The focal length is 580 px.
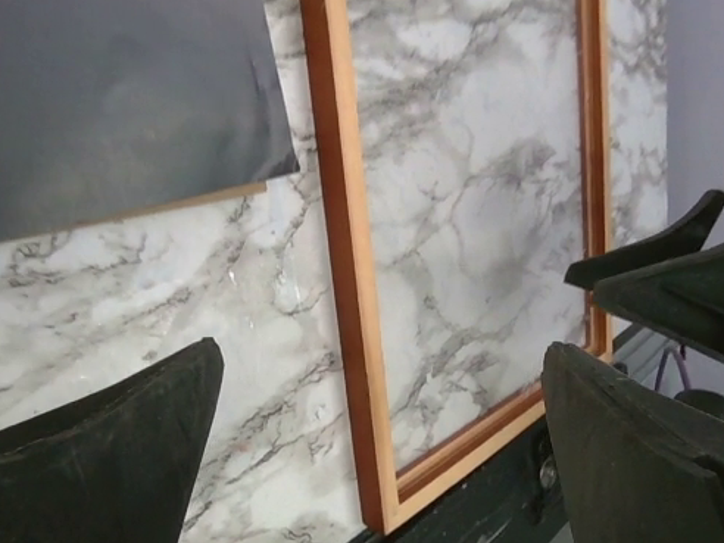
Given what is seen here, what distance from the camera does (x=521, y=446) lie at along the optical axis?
0.48 meters

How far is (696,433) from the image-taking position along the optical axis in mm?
81

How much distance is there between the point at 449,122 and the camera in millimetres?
383

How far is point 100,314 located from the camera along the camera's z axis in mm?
237

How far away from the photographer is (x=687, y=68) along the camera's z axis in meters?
0.67

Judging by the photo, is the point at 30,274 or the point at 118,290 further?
the point at 118,290

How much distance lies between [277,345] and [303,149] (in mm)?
101

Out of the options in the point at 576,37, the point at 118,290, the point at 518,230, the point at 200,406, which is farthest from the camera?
the point at 576,37

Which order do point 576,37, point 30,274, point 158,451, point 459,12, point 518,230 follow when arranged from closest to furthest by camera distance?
1. point 158,451
2. point 30,274
3. point 459,12
4. point 518,230
5. point 576,37

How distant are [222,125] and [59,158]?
0.07 metres

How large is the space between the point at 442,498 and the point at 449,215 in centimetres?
20.2

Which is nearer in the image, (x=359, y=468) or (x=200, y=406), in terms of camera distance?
(x=200, y=406)

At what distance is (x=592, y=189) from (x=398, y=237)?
274 mm

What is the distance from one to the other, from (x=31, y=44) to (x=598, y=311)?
1.636 ft

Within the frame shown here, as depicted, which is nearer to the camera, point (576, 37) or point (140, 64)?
point (140, 64)

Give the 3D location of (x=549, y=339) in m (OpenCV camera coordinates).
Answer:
(0.167, 0.060, 0.501)

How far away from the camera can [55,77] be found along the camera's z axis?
217 mm

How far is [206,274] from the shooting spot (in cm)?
26.7

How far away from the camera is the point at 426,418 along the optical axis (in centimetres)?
38.6

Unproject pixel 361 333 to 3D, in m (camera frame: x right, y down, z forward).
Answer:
(0.000, 0.034, 0.314)

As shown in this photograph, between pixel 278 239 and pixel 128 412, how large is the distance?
0.644 ft

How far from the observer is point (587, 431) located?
10.9 cm

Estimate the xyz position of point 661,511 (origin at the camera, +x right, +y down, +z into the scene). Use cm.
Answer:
(4.3, 3.4, 7.8)
